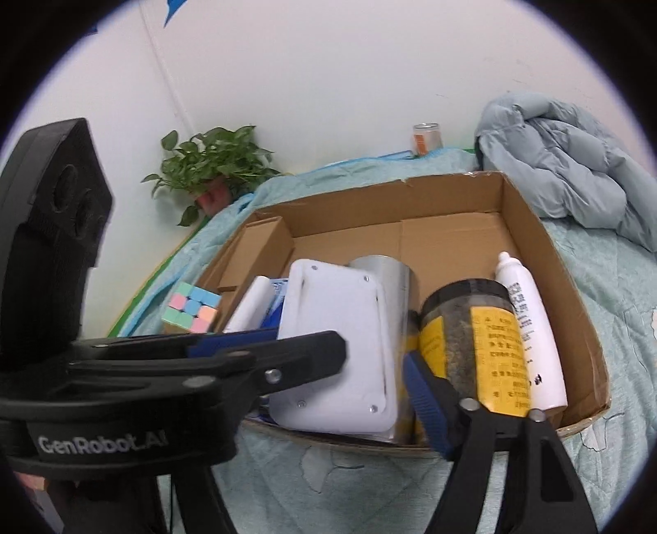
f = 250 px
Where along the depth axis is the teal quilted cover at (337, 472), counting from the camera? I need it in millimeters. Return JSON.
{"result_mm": 165}
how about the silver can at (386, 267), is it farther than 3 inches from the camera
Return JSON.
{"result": true}
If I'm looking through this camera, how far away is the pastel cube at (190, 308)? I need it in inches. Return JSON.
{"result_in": 10}
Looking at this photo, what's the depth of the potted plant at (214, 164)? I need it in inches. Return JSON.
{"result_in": 27}
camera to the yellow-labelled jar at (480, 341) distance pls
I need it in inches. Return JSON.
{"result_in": 5}
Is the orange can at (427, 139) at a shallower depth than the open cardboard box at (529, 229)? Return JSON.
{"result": false}
